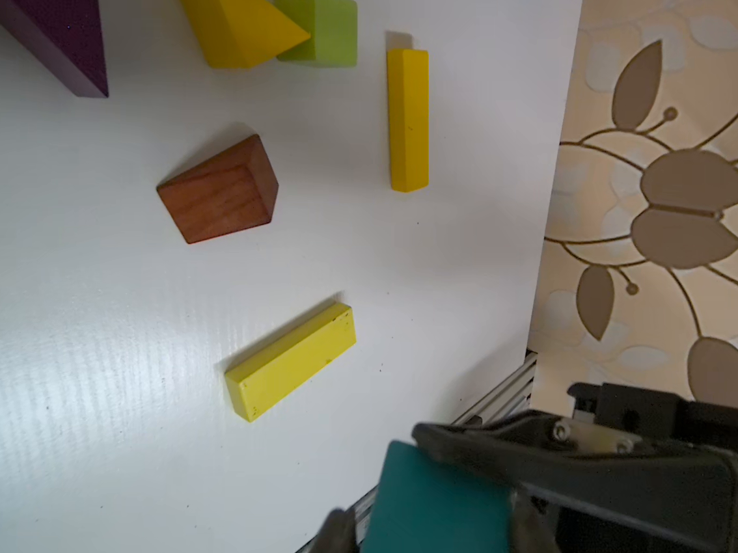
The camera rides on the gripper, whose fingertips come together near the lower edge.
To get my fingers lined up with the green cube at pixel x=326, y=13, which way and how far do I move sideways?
left: 51 mm
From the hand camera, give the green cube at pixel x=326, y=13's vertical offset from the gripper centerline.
up: 101 mm
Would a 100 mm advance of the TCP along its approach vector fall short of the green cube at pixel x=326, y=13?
yes
